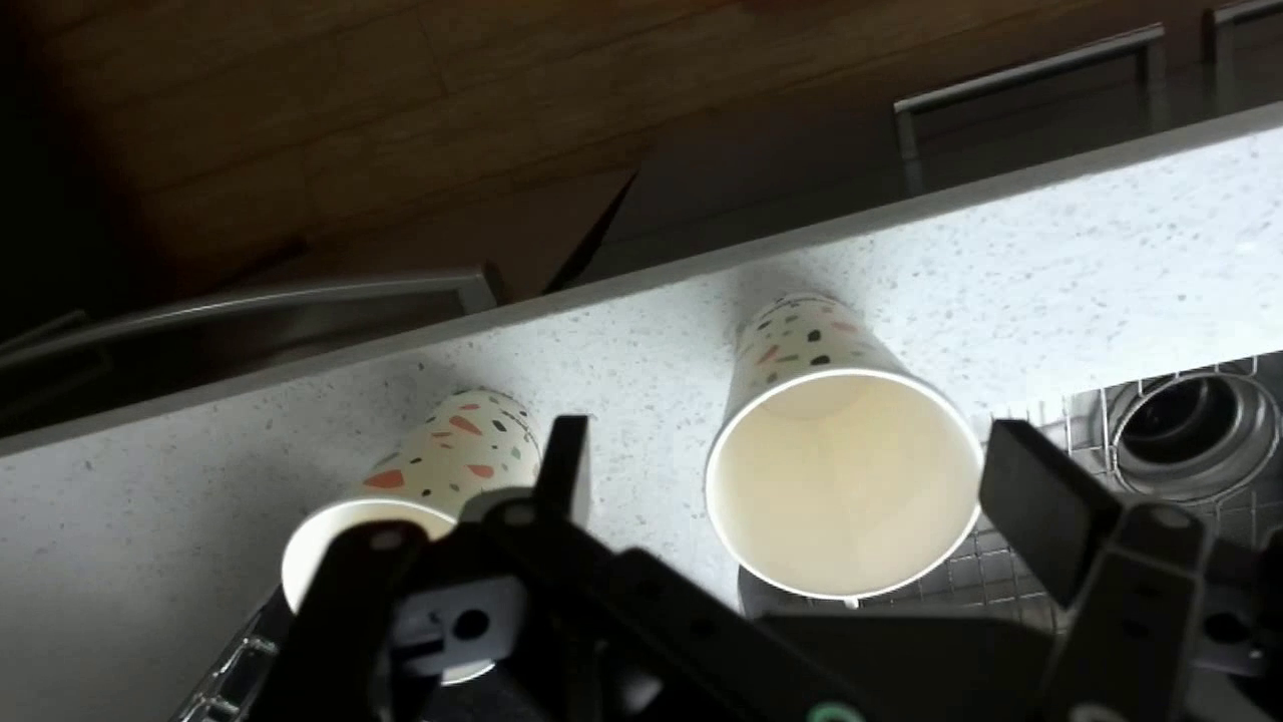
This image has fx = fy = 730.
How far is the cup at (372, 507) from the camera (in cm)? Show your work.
Real size ≈ 12.2 cm
Endpoints: (282, 559), (530, 418)
Size in the image = √((530 − 282)² + (559 − 418)²) = 285 px
Depth = focal length × real size ÷ size in the image = 730 × 12.2 ÷ 285 = 31.2 cm
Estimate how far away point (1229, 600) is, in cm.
11.0
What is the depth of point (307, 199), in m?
1.277
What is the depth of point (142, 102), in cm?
123.3
